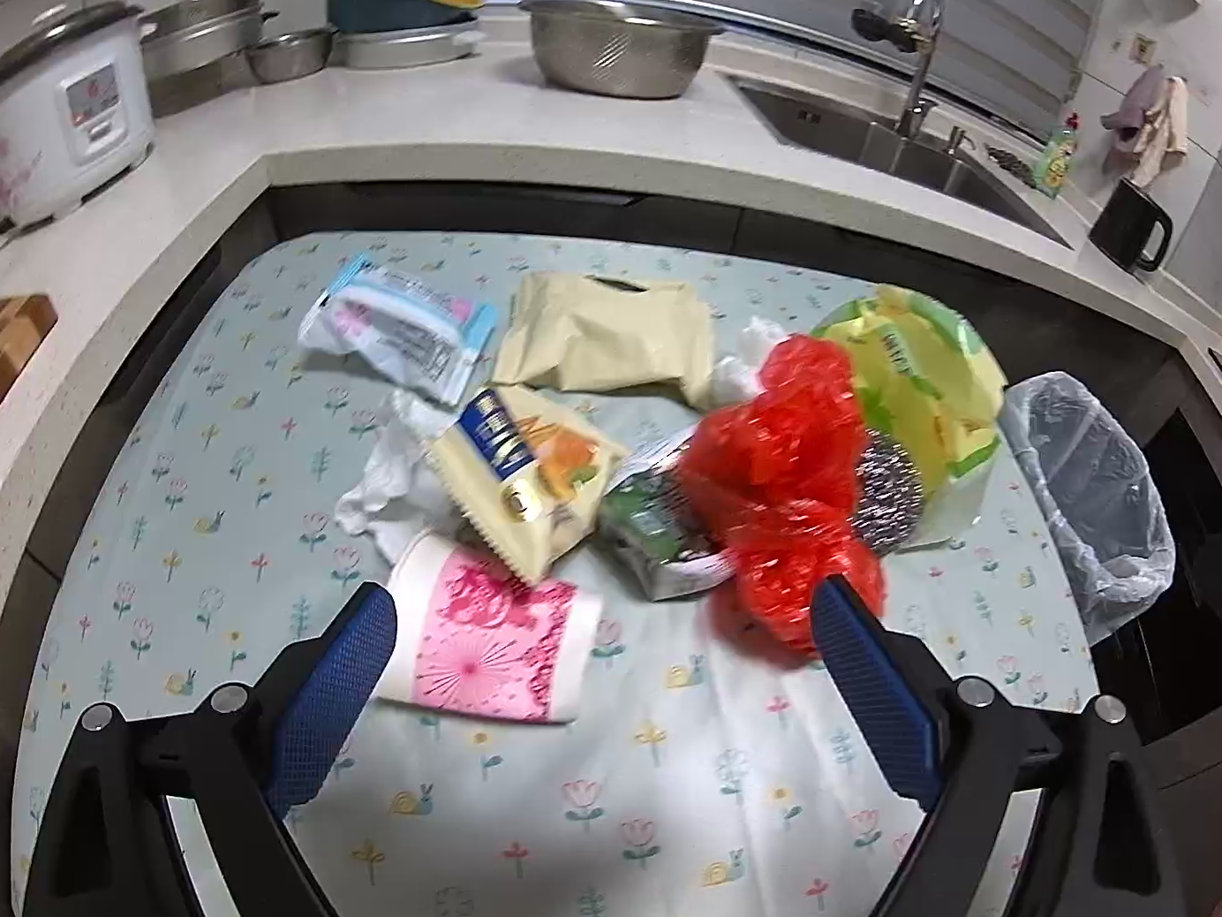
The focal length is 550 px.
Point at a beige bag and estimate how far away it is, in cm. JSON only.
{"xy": [607, 331], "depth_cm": 33.4}
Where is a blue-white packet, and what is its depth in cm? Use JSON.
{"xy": [403, 318], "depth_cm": 31.0}
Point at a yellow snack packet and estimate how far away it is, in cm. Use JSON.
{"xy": [527, 473], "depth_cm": 21.4}
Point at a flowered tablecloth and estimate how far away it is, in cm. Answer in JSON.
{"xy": [686, 808], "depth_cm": 19.0}
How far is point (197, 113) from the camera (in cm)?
55.2
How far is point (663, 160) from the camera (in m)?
0.46
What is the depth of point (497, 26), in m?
0.78
